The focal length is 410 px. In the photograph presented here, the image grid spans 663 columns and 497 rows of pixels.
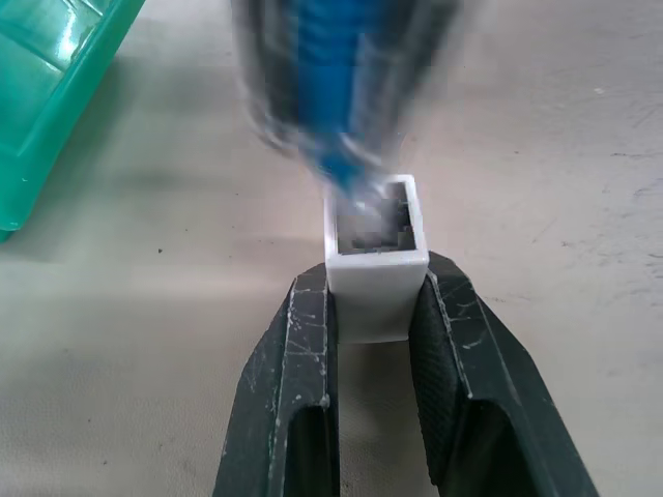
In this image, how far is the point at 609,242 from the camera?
0.11 m

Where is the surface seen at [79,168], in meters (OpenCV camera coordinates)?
(-0.082, -0.027, 0.133)

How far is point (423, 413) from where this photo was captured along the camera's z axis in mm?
75

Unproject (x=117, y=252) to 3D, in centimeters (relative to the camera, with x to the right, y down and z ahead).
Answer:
(-6.0, 0.1, 11.5)

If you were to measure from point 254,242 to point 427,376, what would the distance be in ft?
0.20

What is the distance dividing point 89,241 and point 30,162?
26mm

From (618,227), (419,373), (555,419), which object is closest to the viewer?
(555,419)

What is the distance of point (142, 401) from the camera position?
0.09m

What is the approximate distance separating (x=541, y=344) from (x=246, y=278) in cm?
7.4

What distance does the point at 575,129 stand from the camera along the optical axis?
0.13 meters

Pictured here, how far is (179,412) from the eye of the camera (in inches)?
3.63

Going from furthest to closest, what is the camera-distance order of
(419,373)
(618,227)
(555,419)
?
1. (618,227)
2. (419,373)
3. (555,419)

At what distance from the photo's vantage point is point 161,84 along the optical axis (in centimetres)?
15.2

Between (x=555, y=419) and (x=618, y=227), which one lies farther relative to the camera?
(x=618, y=227)

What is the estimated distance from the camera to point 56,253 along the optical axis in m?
0.12

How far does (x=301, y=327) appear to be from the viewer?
6.9 cm

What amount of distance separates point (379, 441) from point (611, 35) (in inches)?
6.65

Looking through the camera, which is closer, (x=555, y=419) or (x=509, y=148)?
(x=555, y=419)

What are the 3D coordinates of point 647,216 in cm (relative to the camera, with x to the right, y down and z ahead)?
(8.6, -0.9, 11.0)

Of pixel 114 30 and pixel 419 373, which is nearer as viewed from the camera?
pixel 419 373

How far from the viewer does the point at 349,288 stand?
0.255 ft

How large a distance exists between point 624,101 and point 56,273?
0.599 ft

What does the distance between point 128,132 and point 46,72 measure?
29mm
